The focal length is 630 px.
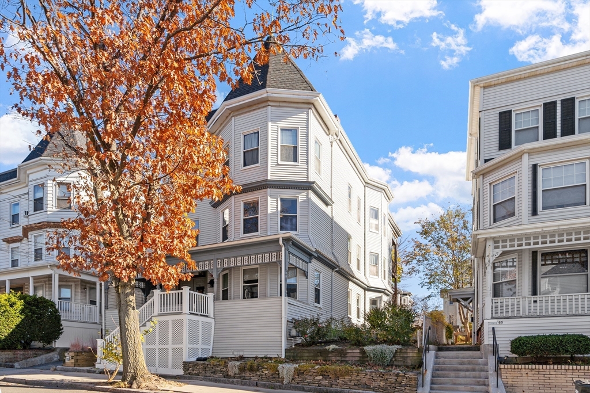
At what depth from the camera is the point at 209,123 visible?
90.5ft

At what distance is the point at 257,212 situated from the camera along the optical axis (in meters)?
24.6

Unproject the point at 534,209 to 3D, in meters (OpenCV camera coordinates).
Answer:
(7.67, 0.42, 20.17)

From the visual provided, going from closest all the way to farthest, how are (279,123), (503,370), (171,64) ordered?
(171,64)
(503,370)
(279,123)

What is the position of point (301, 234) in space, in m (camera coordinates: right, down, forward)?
(0.23, 1.47, 24.41)

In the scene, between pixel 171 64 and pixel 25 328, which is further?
pixel 25 328

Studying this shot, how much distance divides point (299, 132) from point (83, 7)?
11.5 m

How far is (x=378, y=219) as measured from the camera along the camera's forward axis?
37.0 metres

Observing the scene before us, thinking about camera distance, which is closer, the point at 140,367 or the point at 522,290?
the point at 140,367

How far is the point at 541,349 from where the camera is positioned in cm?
1745

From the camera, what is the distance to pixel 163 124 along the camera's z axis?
15180mm

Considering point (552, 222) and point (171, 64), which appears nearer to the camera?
point (171, 64)

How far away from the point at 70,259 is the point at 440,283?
27906 mm

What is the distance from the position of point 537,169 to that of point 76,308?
21.5m

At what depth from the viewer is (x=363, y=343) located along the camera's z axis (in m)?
19.2

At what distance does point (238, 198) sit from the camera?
2511cm

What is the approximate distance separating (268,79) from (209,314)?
382 inches

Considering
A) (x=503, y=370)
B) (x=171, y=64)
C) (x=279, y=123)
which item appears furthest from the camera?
(x=279, y=123)

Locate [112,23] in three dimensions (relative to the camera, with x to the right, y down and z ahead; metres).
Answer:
(-4.09, -3.89, 14.16)

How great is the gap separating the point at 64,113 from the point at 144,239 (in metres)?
3.55

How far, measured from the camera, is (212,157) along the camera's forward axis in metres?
15.6

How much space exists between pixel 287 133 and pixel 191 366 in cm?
969

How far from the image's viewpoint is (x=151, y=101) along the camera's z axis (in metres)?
15.2
